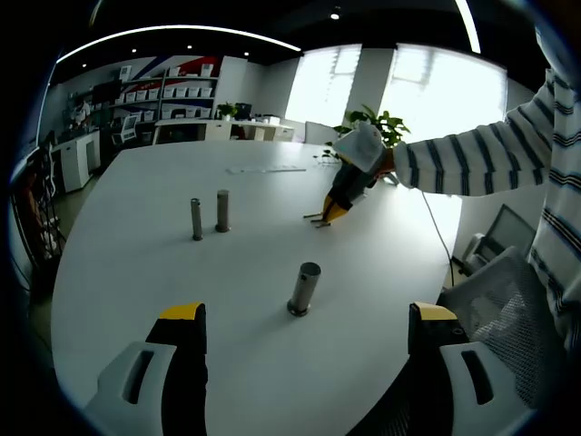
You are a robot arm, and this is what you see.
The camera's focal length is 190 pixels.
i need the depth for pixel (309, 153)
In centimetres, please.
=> 105.6 centimetres
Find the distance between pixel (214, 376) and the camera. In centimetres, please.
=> 11.3 centimetres
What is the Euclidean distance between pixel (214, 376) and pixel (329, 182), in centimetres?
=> 62.0 centimetres
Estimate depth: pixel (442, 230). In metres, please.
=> 0.533 metres
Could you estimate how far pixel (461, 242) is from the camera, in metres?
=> 1.818 metres
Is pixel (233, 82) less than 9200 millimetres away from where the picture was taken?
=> yes
